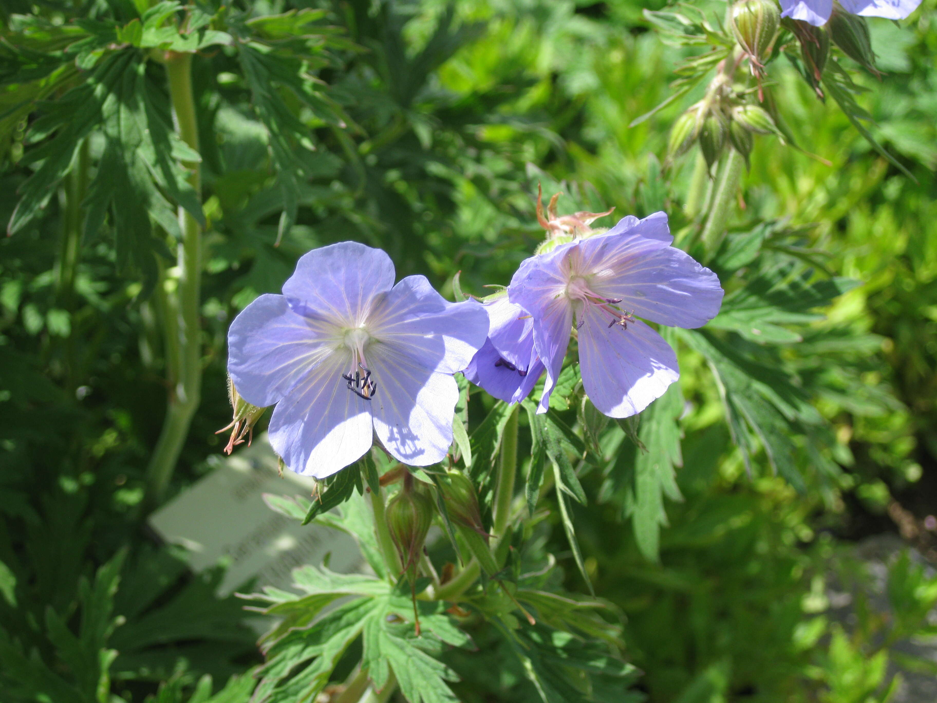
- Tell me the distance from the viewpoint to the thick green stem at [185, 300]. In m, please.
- 0.252 meters.
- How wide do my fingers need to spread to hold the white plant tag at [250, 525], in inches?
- 1.9 inches.
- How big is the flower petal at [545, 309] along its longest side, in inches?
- 0.9 inches.
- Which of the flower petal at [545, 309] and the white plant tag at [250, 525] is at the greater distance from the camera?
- The white plant tag.
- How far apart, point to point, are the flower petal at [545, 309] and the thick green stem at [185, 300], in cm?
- 11.3 centimeters.
